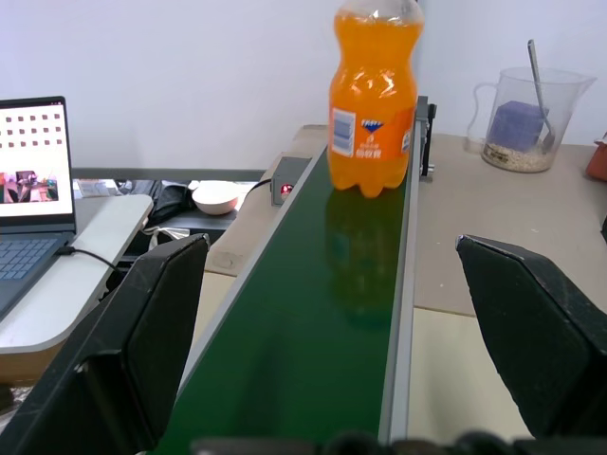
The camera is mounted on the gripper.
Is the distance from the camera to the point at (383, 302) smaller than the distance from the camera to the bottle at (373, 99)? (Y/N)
Y
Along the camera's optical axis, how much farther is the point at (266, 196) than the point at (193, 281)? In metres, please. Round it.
0.34
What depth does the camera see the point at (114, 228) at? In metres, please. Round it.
0.61
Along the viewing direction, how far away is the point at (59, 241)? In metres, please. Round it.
0.57
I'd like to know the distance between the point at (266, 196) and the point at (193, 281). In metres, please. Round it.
0.35
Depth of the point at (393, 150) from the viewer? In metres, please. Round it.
0.26
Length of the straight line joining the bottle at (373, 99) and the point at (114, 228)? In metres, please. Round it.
0.52
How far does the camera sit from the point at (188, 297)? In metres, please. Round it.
0.09
